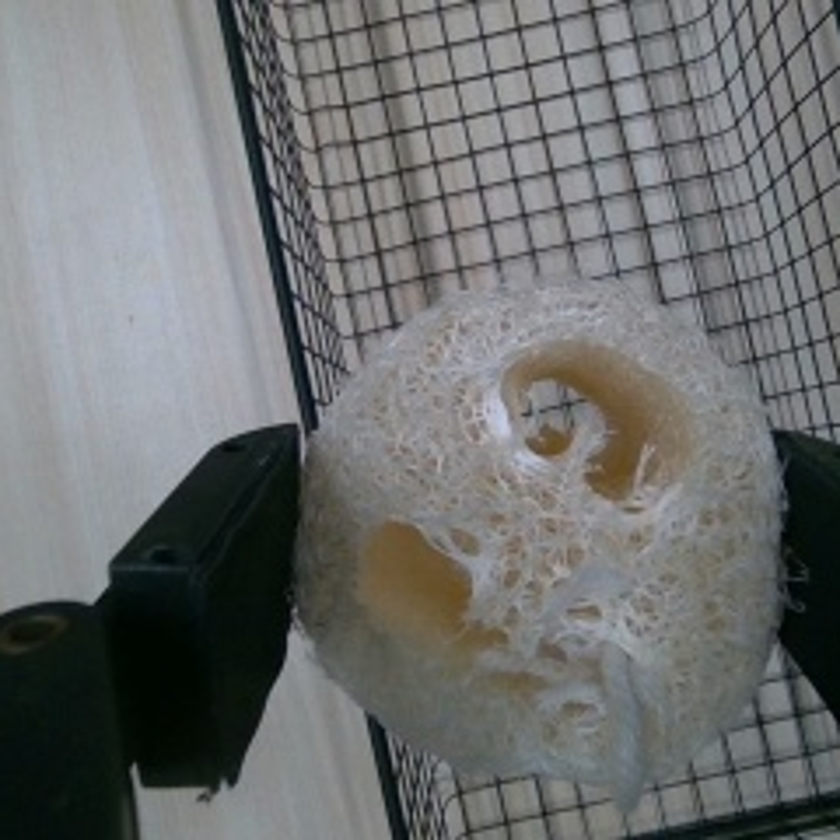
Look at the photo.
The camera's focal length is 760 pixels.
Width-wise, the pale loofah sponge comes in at 2.2 inches.
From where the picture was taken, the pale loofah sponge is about 3.2 inches away.
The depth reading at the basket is 10.2 inches.
